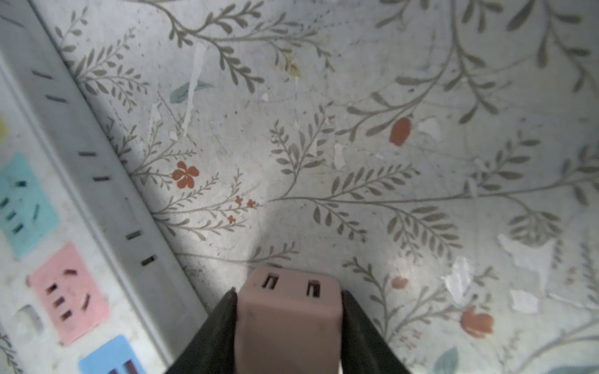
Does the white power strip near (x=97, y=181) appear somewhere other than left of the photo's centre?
no

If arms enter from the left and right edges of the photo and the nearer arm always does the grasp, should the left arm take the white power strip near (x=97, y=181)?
yes

